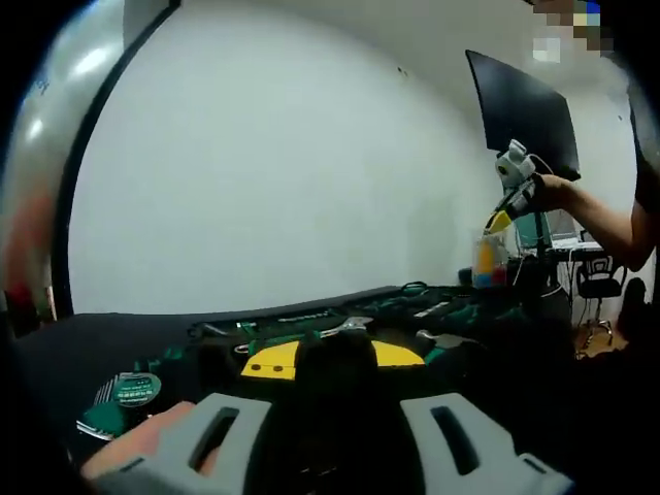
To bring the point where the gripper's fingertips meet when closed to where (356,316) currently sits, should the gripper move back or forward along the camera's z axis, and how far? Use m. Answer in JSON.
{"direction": "forward", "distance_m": 0.228}

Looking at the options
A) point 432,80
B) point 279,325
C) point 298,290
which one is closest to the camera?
point 279,325

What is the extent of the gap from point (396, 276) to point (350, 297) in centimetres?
36.6

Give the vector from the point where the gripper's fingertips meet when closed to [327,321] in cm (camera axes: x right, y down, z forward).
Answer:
(-0.8, 6.6, 20.7)

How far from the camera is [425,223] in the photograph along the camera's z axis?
1.118 meters

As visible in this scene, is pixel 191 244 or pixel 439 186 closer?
pixel 191 244

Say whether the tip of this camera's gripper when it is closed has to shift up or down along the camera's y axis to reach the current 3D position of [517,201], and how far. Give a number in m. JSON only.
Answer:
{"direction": "up", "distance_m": 0.132}

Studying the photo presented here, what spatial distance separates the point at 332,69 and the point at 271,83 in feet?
1.327

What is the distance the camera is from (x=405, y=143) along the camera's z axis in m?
1.101

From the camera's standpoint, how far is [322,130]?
802 millimetres

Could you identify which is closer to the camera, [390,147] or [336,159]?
[336,159]

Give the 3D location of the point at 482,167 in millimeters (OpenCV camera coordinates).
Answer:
(1602, -861, 1851)

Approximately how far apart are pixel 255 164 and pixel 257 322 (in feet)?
1.716

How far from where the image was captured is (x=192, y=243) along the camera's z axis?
525mm

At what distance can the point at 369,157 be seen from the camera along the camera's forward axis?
93.2 cm

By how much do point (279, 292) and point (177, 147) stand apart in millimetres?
575

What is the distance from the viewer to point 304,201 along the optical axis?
738mm

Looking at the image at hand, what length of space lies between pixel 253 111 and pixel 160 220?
1.612ft

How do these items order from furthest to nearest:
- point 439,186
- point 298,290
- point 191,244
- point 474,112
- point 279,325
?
point 474,112 > point 439,186 > point 298,290 > point 191,244 > point 279,325

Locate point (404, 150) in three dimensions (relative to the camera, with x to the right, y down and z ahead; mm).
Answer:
(394, -542, 1088)

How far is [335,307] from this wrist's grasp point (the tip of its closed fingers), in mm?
315

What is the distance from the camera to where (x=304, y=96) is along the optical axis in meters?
0.768

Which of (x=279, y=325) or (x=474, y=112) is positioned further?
(x=474, y=112)

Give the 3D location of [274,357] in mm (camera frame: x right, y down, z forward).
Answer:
(-27, 50, 87)

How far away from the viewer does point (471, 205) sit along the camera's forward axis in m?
1.531

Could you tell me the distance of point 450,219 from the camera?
4.220 ft

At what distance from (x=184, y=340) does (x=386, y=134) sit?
1.173 metres
